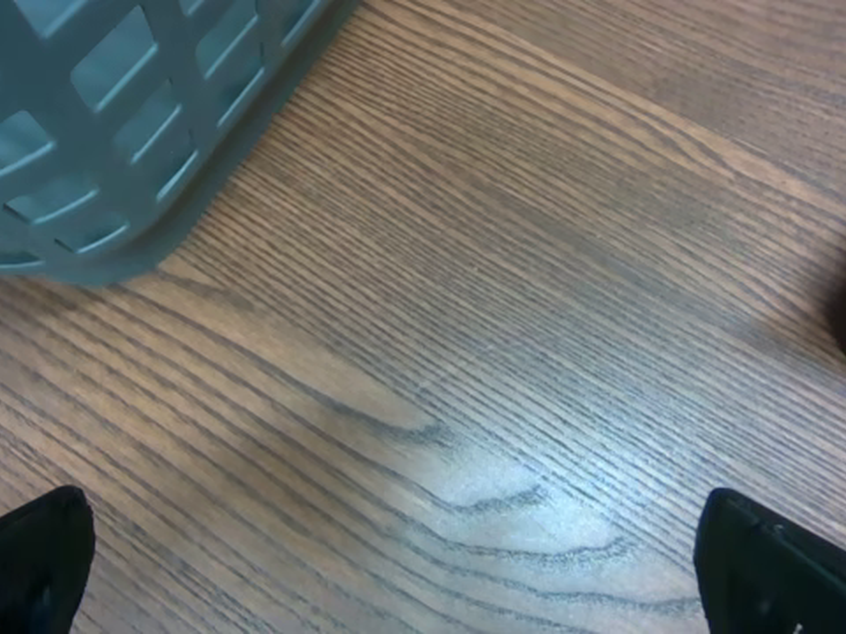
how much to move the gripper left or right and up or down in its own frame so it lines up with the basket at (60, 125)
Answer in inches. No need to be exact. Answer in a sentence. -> The sideways and vertical offset from the gripper's axis to the basket at (60, 125) is 3 inches left and 2 inches up.
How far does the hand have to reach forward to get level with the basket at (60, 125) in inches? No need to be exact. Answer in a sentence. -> Counting only the direction the gripper points, the basket is ahead of the jaw tips by 2 inches.
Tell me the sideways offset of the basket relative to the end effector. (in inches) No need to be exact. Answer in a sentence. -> Relative to the jaws, the side-to-side position of the basket is 3 inches left.
